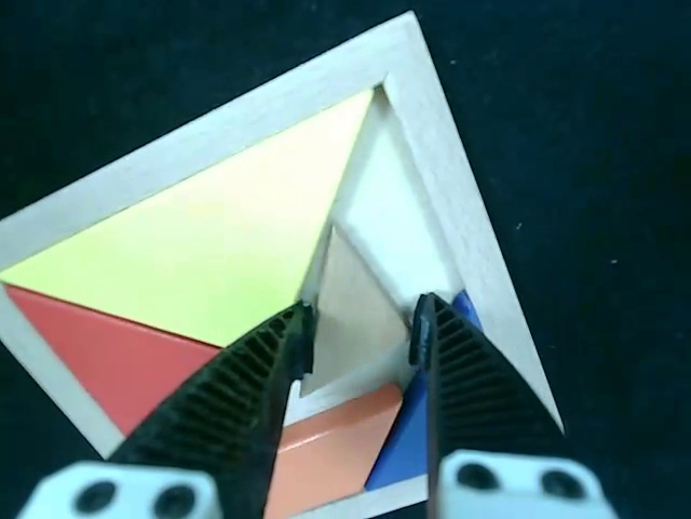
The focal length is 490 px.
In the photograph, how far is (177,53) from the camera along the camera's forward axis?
4.03 inches

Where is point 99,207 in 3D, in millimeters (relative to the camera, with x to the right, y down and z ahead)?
(-56, -10, 116)

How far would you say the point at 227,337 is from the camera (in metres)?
0.133

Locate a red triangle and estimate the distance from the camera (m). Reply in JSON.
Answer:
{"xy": [98, 346], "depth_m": 0.132}

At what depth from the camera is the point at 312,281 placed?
0.126m

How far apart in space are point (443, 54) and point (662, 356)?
104 mm

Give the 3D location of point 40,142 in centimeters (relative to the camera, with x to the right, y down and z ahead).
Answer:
(-6.7, -2.4, 11.0)

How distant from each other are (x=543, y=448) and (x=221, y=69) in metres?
0.095

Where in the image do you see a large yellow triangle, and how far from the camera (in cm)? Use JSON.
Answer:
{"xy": [217, 261], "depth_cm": 12.3}

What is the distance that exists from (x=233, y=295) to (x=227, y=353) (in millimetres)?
23

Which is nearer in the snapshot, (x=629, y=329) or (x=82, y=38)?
(x=82, y=38)

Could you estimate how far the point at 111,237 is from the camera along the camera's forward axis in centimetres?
11.9

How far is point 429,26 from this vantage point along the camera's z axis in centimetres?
10.1

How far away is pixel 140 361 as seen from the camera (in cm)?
13.4

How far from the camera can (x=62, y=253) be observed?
0.395ft

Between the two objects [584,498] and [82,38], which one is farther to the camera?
[82,38]

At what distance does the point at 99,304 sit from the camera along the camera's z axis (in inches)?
4.98

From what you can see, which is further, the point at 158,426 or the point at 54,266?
the point at 54,266

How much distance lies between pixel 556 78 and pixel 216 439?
0.099m
